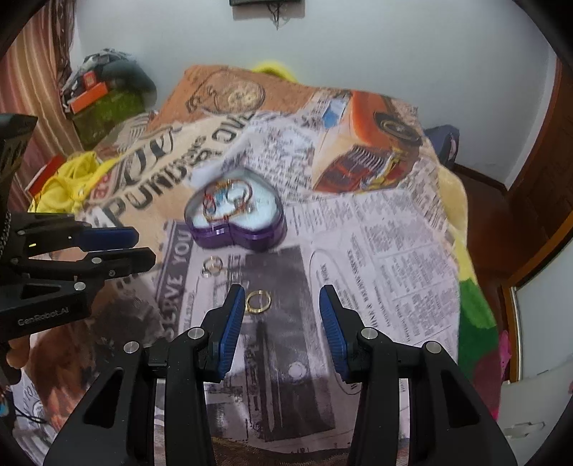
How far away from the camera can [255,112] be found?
0.34 m

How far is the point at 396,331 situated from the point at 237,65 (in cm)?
148.9

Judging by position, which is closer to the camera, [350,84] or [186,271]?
[186,271]

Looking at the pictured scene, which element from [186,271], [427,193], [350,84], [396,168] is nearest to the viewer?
[186,271]

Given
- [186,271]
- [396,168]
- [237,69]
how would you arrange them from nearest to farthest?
[186,271] → [396,168] → [237,69]

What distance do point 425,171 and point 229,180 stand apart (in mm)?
325

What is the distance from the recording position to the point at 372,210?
0.24 meters

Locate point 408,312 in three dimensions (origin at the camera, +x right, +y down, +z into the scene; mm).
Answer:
(113, 66, 163)

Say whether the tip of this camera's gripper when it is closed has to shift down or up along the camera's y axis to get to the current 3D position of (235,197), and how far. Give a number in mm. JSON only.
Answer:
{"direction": "up", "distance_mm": 79}

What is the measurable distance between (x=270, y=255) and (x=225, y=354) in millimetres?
145

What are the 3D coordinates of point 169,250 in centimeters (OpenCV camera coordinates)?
(-11.5, 1.4, 21.3)

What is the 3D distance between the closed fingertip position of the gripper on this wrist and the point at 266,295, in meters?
0.06

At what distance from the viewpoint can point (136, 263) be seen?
0.430ft

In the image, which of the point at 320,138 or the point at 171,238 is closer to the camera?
the point at 171,238

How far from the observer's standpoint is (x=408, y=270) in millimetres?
190

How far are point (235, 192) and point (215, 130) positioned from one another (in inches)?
6.41

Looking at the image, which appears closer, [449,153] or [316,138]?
[316,138]

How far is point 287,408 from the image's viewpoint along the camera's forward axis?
11.7cm

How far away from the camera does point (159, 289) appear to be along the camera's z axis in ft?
0.59

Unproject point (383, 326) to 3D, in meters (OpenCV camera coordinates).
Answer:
(0.084, 0.072, 0.156)

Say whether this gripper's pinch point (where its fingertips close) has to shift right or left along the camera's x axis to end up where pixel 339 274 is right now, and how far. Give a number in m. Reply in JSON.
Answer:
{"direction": "right", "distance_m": 0.052}

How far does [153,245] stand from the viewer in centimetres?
20.9

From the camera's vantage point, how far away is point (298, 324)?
6.37 inches

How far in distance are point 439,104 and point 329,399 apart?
157.6cm

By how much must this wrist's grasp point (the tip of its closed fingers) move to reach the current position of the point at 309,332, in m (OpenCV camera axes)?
(0.021, 0.036, 0.028)

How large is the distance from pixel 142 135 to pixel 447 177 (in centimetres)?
76.2

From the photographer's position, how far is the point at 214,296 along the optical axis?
0.596 feet
